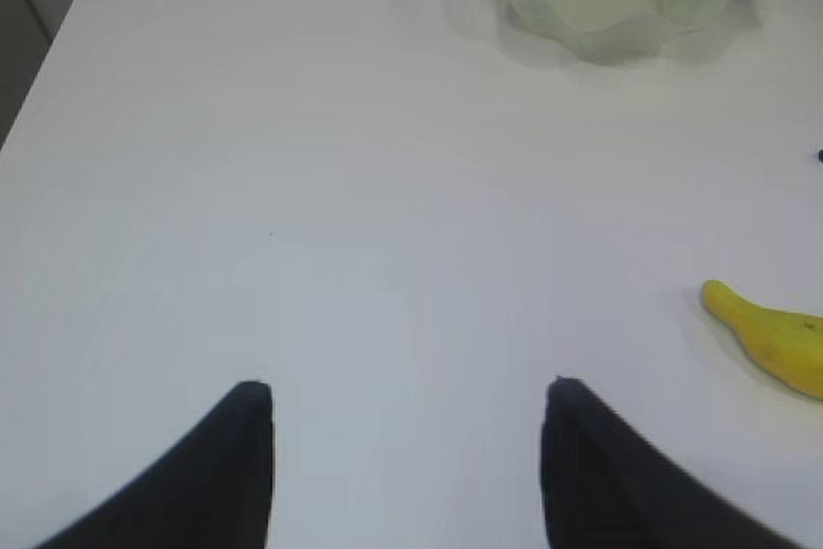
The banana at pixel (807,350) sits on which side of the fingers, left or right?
Going by the photo, right.
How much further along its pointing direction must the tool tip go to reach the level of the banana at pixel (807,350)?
About 20.2 centimeters along the axis.
